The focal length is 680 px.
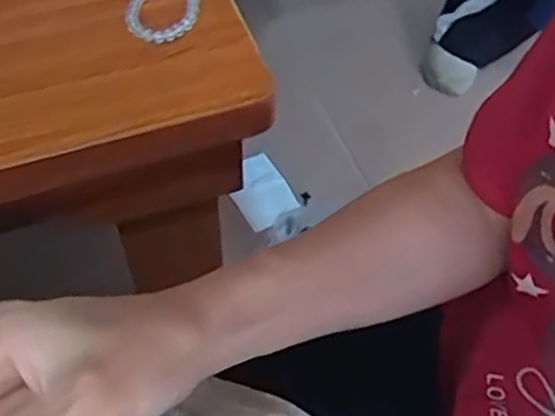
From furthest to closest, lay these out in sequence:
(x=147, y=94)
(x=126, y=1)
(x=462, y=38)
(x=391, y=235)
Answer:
1. (x=462, y=38)
2. (x=126, y=1)
3. (x=147, y=94)
4. (x=391, y=235)

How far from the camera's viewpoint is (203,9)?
466mm

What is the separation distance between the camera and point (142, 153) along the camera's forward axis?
1.372 feet

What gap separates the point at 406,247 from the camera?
1.133ft

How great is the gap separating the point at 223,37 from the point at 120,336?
262 millimetres

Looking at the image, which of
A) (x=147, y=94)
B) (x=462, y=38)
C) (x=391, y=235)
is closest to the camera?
(x=391, y=235)

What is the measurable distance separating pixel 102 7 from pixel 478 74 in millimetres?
911

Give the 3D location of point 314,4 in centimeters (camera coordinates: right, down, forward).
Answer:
(8.1, -45.5, 150.6)

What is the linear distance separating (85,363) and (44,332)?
0.018 m

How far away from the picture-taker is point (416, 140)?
1.239 metres

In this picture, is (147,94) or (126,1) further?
(126,1)

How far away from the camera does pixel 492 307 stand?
1.302 feet

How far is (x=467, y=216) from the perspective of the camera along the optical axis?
0.361 metres

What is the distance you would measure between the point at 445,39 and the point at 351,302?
38.61 inches

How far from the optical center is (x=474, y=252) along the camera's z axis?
0.367 meters

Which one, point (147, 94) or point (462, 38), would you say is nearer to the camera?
point (147, 94)

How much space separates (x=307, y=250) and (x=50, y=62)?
0.225 meters

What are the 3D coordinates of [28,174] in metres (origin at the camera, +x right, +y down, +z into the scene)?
(-0.146, -0.020, 0.398)

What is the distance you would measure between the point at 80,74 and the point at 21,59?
40 millimetres

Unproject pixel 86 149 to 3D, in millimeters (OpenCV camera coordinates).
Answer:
(-113, -35, 399)

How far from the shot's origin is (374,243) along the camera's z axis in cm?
33.6

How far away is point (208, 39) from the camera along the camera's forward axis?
0.450m

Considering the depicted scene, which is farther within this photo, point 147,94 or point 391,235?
point 147,94
